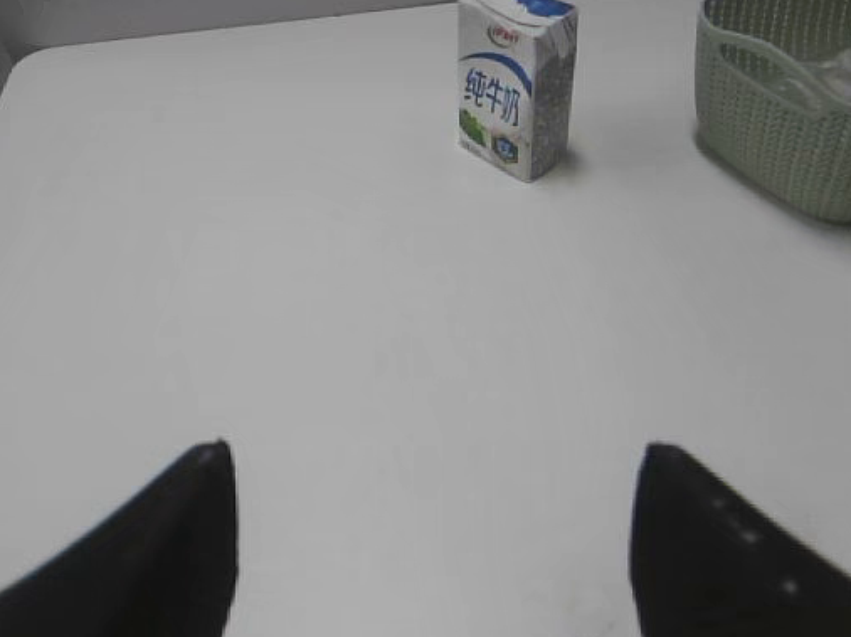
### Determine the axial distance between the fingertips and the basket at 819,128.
32.0cm

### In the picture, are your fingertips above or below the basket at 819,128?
below

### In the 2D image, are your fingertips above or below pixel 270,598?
above

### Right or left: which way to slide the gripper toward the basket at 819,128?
right

